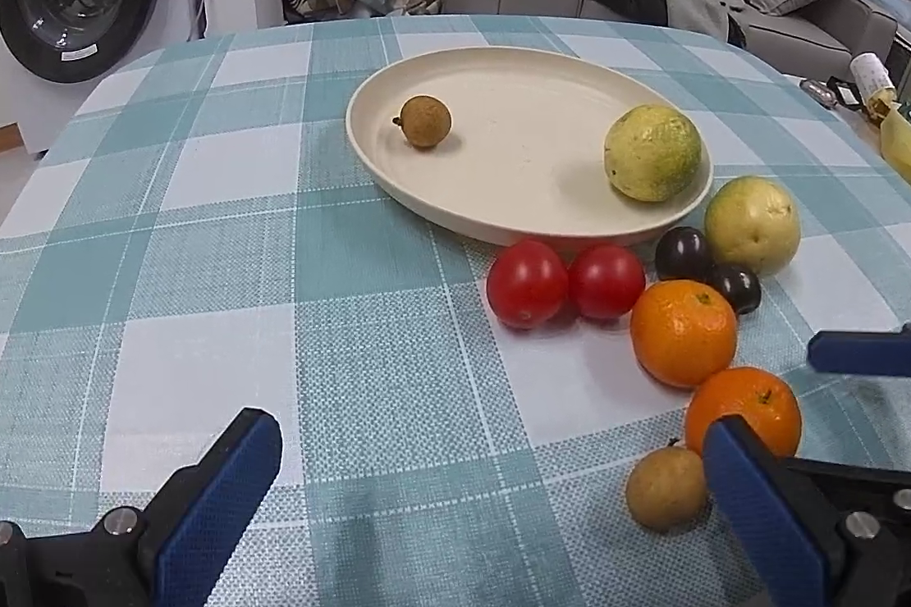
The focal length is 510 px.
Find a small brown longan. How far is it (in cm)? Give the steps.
Pixel: (426, 121)
Opposite edges: (406, 139), (443, 102)
Span in pixels = √((443 − 406)² + (139 − 102)²) = 52 px
Physical span ≈ 2.7 cm
Depth = focal length × physical span / span in pixels = 510 × 2.7 / 52 = 26.5 cm
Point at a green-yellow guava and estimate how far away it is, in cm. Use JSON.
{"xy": [652, 152], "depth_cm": 22.0}
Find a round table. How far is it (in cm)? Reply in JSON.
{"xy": [175, 279], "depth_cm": 19.0}
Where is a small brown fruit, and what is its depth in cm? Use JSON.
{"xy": [666, 488], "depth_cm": 12.8}
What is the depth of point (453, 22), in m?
0.44
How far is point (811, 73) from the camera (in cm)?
116.7
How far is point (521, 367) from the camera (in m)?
0.18
